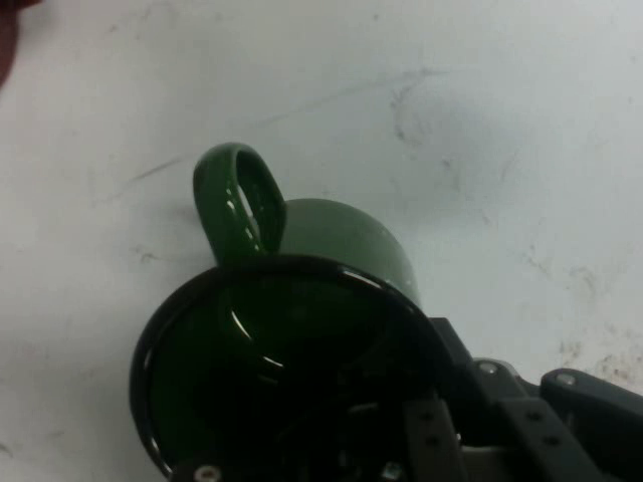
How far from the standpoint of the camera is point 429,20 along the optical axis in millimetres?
246

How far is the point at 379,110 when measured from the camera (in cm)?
25.2

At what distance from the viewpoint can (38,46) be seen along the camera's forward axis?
256 mm

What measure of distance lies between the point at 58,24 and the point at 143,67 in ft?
0.13

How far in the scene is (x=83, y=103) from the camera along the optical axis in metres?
0.26

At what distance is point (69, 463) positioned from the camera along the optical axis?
0.28m

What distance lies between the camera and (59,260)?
0.871 feet

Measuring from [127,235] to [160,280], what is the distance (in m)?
0.02

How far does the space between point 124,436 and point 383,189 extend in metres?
0.16

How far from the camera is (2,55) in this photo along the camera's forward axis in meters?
0.25

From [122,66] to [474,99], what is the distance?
14.6 centimetres

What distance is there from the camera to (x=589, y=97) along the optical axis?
0.25 meters

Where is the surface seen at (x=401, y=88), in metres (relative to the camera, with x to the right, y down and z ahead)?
(0.032, -0.062, 0.250)

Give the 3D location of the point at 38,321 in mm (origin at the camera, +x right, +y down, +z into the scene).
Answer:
(-124, 36, 269)
